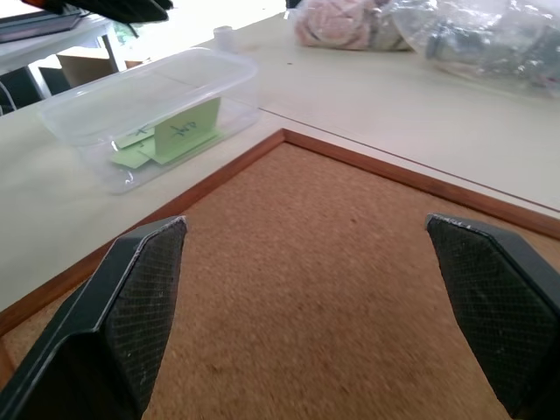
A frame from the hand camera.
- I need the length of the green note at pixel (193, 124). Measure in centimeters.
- It comes to about 6.9 cm.
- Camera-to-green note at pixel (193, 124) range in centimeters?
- Maybe 33.9 cm.
